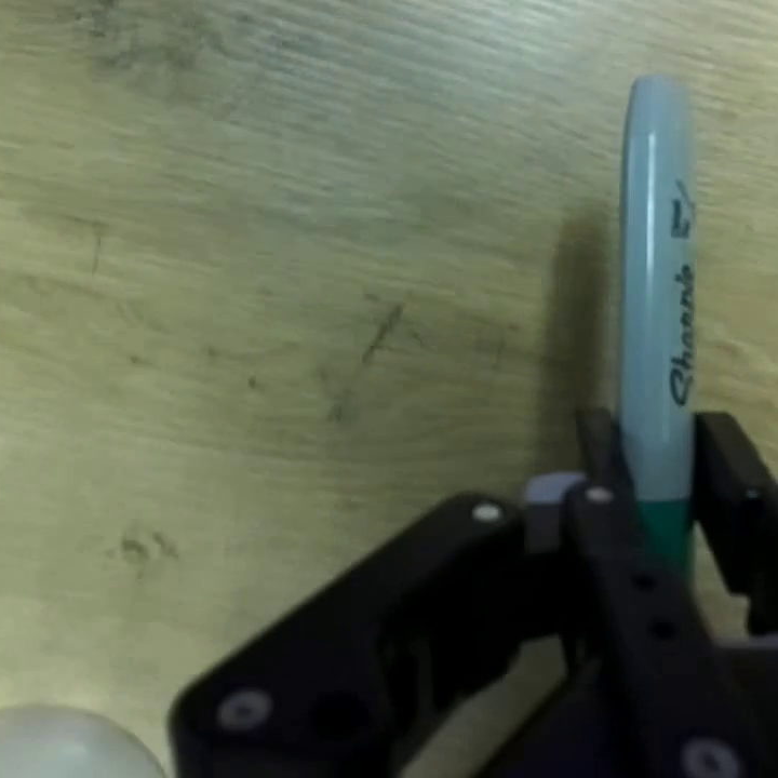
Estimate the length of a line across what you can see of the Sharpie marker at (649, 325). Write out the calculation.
Actual size ≈ 1.5 cm
Endpoints: (617, 325), (692, 326)
Apparent size = √((692 − 617)² + (326 − 325)²) = 75 px
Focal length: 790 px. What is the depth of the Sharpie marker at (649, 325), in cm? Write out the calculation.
Depth = focal length × actual size / apparent size = 790 × 1.5 / 75 = 15.8 cm
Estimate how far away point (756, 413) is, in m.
0.254
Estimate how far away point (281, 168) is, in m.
0.228
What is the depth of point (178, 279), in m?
0.234
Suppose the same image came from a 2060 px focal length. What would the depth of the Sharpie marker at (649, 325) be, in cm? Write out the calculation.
Depth = focal length × actual size / apparent size = 2060 × 1.5 / 75 = 41.2 cm
